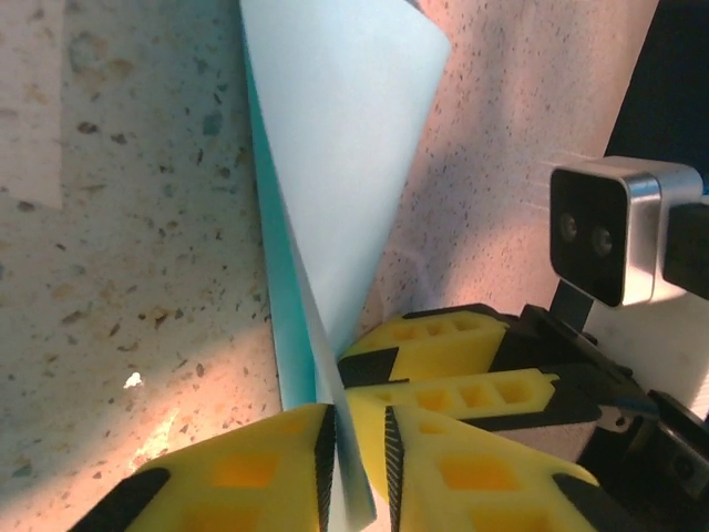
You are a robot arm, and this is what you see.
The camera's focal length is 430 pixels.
the point at (x=188, y=204) camera depth (mm): 83
the paper at (x=345, y=133) depth from viewpoint (mm): 114
the point at (x=533, y=395) depth (mm): 121
farther from viewpoint the point at (x=314, y=387) vs the point at (x=666, y=136): point at (x=666, y=136)
